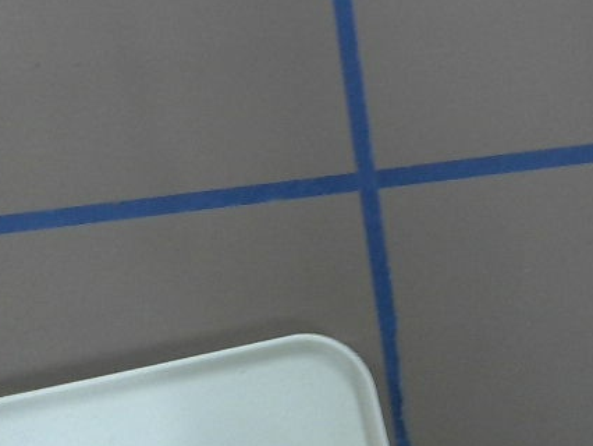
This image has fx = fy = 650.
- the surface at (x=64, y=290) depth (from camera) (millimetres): 351
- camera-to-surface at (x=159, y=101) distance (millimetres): 346
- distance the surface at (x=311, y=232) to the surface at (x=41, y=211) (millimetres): 144
